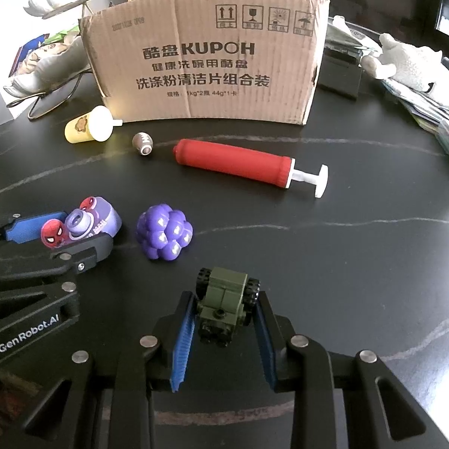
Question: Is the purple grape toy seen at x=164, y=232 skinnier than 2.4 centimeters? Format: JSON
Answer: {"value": false}

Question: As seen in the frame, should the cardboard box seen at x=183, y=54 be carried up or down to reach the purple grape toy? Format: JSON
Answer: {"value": "down"}

